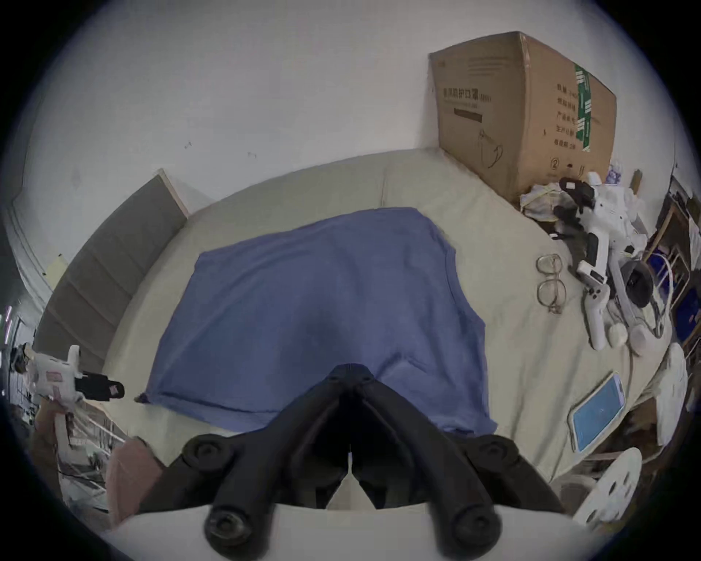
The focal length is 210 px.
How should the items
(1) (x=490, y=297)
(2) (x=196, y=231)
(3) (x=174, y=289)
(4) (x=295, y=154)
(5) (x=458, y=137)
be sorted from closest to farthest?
(1) (x=490, y=297) → (3) (x=174, y=289) → (5) (x=458, y=137) → (2) (x=196, y=231) → (4) (x=295, y=154)

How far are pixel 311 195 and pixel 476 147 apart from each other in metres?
0.605

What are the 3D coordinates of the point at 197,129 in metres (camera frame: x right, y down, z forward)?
(-0.777, -0.770, 0.667)

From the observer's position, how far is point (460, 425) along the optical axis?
0.179 meters

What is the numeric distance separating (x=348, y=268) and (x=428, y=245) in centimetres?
16.6

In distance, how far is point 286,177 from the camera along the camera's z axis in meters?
0.887

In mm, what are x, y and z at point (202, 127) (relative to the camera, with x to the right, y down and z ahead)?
(-745, -769, 669)

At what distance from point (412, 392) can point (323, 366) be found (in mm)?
126

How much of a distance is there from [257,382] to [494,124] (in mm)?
836

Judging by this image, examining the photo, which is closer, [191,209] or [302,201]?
[302,201]

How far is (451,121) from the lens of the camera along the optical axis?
62.6 cm

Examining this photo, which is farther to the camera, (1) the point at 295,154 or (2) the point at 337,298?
(1) the point at 295,154

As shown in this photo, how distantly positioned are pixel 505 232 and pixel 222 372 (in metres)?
0.636

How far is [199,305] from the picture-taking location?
1.380ft

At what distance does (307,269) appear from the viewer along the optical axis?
1.364 feet

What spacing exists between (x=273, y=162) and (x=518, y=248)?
3.488 ft

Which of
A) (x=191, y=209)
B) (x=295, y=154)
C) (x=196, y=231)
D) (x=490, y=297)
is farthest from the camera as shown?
(x=191, y=209)

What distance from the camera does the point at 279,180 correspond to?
880mm

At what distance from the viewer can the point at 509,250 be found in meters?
0.342

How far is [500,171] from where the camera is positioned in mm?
452

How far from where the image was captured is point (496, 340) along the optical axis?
0.245 metres

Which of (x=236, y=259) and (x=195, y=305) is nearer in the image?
(x=195, y=305)

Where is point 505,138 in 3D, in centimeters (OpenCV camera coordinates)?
(42.6, -39.0, 37.1)
